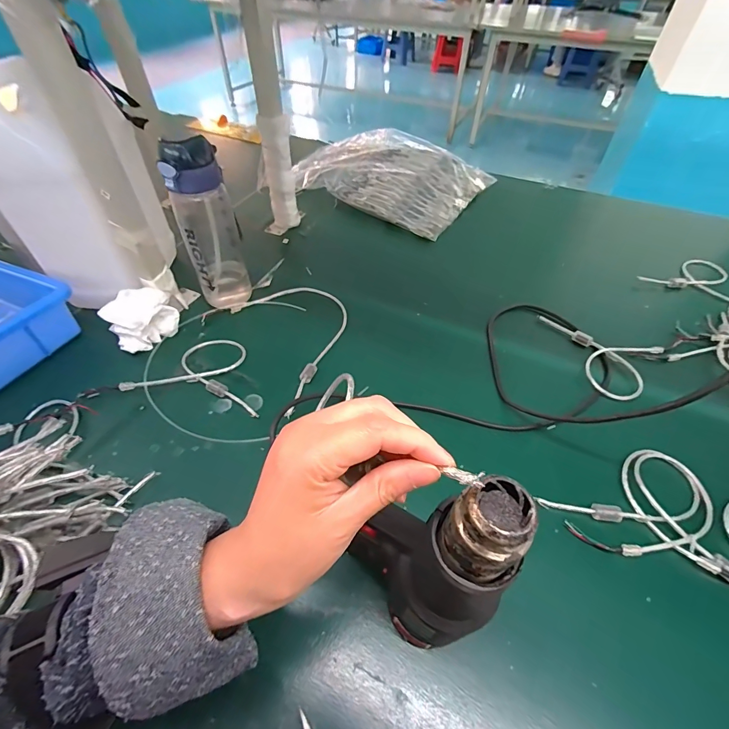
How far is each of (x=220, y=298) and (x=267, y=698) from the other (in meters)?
0.498

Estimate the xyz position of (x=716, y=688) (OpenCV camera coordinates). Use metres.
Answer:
(0.290, 0.267, 0.303)

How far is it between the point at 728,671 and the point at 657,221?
4.753ft

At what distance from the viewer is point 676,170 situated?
131.2 cm

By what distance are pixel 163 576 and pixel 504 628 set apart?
0.297 meters

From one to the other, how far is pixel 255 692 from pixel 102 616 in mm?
185

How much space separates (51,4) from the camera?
340 millimetres

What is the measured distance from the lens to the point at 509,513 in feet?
0.583

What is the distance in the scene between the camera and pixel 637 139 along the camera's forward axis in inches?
50.29

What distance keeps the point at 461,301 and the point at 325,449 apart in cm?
54.3

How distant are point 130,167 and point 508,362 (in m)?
0.600

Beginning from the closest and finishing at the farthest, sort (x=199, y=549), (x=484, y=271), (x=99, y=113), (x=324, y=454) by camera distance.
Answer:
1. (x=324, y=454)
2. (x=199, y=549)
3. (x=99, y=113)
4. (x=484, y=271)

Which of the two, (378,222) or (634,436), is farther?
(378,222)

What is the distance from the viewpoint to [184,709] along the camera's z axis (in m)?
0.284

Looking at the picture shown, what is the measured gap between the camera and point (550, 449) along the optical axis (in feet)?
1.441

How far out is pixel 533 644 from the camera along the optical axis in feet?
1.048

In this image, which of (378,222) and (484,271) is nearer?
(484,271)

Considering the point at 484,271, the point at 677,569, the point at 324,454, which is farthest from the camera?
the point at 484,271

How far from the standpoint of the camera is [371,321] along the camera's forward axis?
625mm

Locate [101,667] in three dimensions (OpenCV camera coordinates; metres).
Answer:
(-0.119, 0.138, 0.168)

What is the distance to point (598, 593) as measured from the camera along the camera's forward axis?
346 millimetres

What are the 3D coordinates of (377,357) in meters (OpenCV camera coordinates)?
(0.021, -0.012, 0.612)
